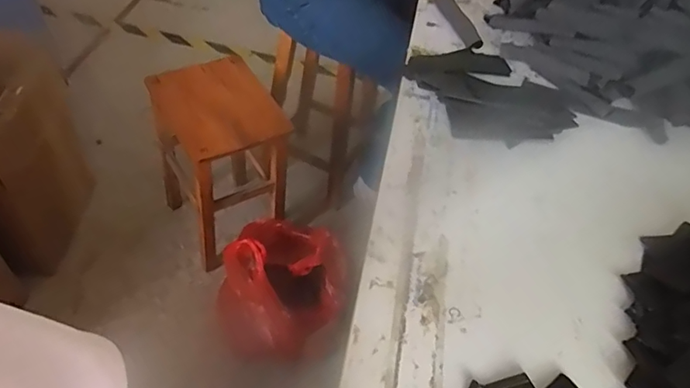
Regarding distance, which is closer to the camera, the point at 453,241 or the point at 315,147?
the point at 453,241

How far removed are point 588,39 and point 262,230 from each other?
2.599ft

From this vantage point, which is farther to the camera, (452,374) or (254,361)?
(254,361)

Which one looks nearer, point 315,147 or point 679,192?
point 679,192

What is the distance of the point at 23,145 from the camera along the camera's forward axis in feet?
4.12

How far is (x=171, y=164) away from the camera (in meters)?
1.43

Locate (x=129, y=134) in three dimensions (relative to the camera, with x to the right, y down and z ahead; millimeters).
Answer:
(-782, -215, 1833)

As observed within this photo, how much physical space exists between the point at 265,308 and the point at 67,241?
26.88 inches

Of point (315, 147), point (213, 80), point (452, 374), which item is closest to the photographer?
point (452, 374)

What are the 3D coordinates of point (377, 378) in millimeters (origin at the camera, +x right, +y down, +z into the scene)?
(32, 176, 485)

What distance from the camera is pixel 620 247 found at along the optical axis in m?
0.62

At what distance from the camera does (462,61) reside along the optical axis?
871 mm

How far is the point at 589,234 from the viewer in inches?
24.87

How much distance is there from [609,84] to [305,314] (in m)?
0.78

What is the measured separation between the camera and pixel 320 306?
1164 millimetres

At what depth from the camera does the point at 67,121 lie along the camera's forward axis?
130.7cm

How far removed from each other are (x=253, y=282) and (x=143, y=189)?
63.1cm

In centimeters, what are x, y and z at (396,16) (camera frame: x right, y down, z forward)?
(12.3, -42.2, 120.4)

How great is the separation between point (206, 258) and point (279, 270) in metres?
0.33

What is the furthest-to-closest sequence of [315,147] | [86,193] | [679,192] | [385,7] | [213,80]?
[315,147] > [86,193] > [213,80] > [385,7] > [679,192]

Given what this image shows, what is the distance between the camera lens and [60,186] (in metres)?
1.39

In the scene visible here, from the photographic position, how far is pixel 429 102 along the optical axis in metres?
0.78

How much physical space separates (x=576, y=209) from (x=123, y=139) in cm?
164.0
